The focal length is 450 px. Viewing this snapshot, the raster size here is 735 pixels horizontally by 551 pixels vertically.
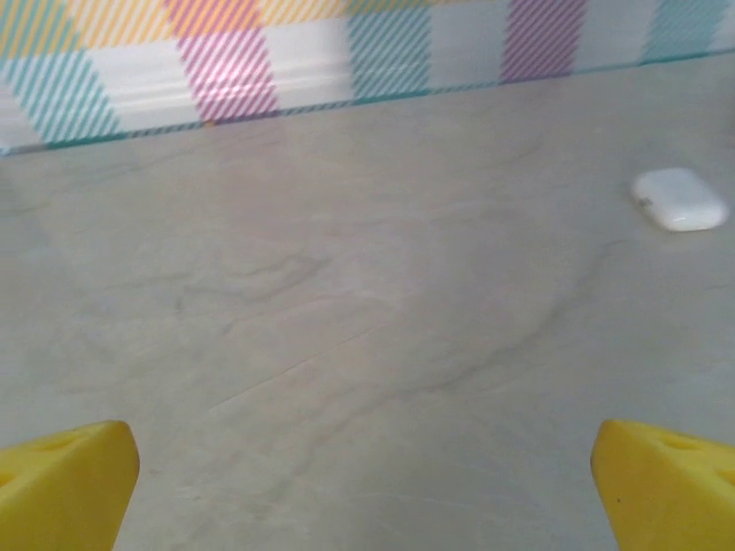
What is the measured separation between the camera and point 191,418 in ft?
0.774

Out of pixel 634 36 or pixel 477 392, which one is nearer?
pixel 477 392

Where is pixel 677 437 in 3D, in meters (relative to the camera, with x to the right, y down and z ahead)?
(0.058, 0.029, 0.081)

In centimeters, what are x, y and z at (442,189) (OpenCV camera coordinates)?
(6.6, -7.0, 36.5)

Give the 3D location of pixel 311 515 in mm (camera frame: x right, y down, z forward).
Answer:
(-22, 106, 198)

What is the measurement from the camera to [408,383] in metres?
0.242

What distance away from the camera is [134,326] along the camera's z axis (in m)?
0.284

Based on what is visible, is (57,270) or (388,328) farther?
(57,270)

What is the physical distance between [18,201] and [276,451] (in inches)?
13.90

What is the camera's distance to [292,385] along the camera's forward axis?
0.246m

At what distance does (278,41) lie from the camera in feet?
1.523

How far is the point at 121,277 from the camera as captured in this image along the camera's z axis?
12.50 inches

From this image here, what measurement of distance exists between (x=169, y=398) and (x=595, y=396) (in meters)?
0.225

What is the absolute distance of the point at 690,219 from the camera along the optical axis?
29.9 cm

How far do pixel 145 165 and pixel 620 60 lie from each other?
0.550m

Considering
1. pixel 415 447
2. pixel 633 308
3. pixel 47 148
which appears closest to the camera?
pixel 415 447

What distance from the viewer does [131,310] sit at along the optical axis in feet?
0.966

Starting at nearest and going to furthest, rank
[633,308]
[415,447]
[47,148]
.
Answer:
[415,447] → [633,308] → [47,148]

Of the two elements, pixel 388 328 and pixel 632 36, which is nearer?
pixel 388 328

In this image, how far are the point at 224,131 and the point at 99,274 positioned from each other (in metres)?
0.213

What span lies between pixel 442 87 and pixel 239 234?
321mm

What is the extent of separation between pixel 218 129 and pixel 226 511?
385 millimetres

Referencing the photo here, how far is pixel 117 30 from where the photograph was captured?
0.436 m
